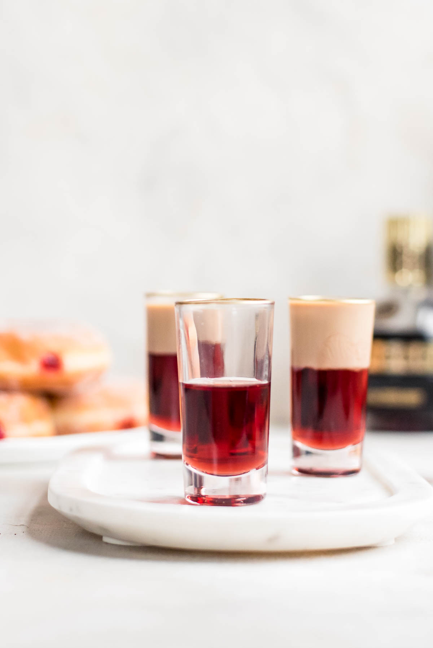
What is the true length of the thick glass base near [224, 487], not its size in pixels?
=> 0.038 meters.
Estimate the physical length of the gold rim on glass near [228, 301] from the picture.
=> 0.047 meters.
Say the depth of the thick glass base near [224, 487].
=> 0.496 meters.
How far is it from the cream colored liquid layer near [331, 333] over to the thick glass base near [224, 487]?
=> 0.120 meters.
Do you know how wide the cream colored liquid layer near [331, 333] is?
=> 0.045 meters.
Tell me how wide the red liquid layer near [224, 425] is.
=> 0.041 meters.
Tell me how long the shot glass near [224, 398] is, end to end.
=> 0.099 meters.
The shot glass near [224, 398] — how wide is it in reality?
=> 0.042 meters.
